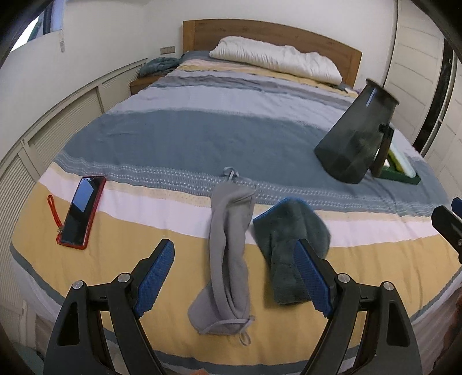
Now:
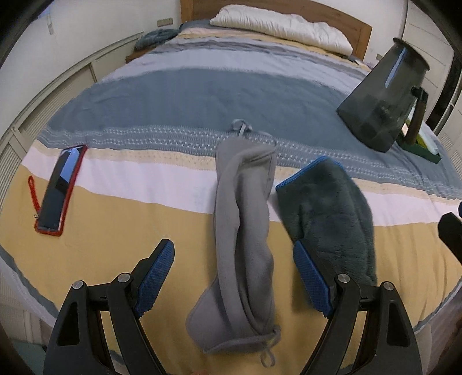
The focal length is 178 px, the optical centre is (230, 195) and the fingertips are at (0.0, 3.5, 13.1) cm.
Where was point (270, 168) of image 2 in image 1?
[250, 206]
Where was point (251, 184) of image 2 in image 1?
[235, 218]
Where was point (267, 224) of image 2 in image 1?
[244, 246]
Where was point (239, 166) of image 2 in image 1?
[227, 205]
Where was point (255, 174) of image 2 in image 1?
[239, 211]
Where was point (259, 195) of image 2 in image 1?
[239, 226]
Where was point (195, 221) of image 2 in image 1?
[195, 243]
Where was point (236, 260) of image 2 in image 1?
[223, 269]
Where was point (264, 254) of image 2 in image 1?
[242, 266]
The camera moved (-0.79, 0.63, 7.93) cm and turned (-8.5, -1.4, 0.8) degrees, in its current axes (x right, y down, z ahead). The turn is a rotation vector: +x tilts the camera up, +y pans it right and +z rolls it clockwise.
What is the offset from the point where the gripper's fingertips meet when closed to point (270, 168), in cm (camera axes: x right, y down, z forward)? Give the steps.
Match in image 1: (250, 206)
Lens distortion: small
Without the rotation = (250, 206) rotated by (8.5, 1.4, -0.8) degrees = (254, 179)
Parallax in x = 254 - 270 = -16 px
Pixels from centre = 254 - 230 = 24 px
Depth = (focal length * move right - pixels from centre * move ahead) / parallax = (178 * (-0.79) - 24 * 7.93) / (-16) = (-140.62 - 190.32) / (-16) = -330.94 / (-16) = 20.7 cm
Right of the camera = (x - centre x) * depth / focal length = (270 - 230) * 20.7 / 178 = 4.7 cm
Down from the camera = (y - centre y) * depth / focal length = (168 - 195) * 20.7 / 178 = -3.1 cm
Offset = (right, down, depth) - fingertips = (4.7, -3.1, 20.7) - (0.0, 3.5, 13.1) = (4.7, -6.6, 7.6) cm
Would the fingertips close on that exact spot? no
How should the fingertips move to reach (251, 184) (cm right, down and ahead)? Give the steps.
Match in image 1: (235, 218)
Lens distortion: small
Without the rotation = (235, 218) rotated by (8.5, 1.4, -0.8) degrees = (239, 191)
Parallax in x = 239 - 251 = -12 px
Pixels from centre = 239 - 230 = 9 px
Depth = (focal length * move right - pixels from centre * move ahead) / parallax = (178 * (-0.79) - 9 * 7.93) / (-12) = (-140.62 - 71.37) / (-12) = -211.99 / (-12) = 17.7 cm
Right of the camera = (x - centre x) * depth / focal length = (251 - 230) * 17.7 / 178 = 2.1 cm
Down from the camera = (y - centre y) * depth / focal length = (184 - 195) * 17.7 / 178 = -1.1 cm
Offset = (right, down, depth) - fingertips = (2.1, -1.1, 17.7) - (0.0, 3.5, 13.1) = (2.1, -4.6, 4.6) cm
Would the fingertips close on that exact spot? no
